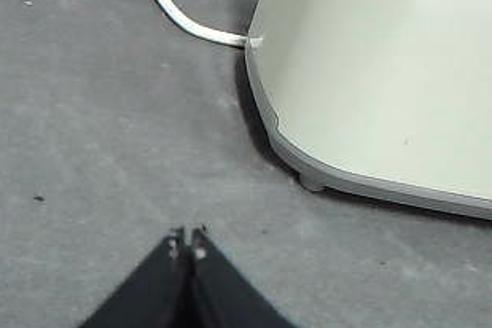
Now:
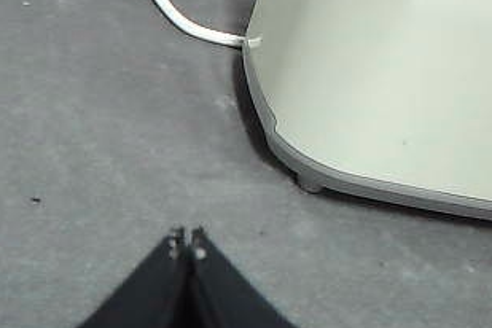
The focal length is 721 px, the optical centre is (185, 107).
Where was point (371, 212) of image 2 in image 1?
[373, 211]
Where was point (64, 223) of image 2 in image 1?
[67, 222]
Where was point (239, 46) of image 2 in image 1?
[241, 46]
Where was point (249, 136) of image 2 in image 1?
[251, 135]
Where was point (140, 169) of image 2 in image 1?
[143, 168]
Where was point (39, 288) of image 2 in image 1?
[41, 287]
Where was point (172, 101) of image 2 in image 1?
[174, 100]
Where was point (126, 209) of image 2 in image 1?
[128, 208]
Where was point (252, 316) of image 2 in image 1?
on the gripper
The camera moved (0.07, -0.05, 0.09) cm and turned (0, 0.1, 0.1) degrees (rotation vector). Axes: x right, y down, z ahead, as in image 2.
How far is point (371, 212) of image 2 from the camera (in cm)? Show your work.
Same point in image 1: (373, 211)
Lens distortion: small
With the camera's turn undone = (373, 211) rotated by (0, -0.1, -0.1) degrees = (372, 211)
Disparity in x = 372 - 371 = 1 px, too small to triangulate
Depth ~ 36.1 cm
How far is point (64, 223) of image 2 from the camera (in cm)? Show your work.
Same point in image 1: (67, 222)
Lens distortion: small
With the camera's turn undone = (67, 222) rotated by (0, -0.1, -0.1) degrees = (66, 222)
Disparity in x = 66 - 64 = 2 px, too small to triangulate
Depth ~ 30.6 cm
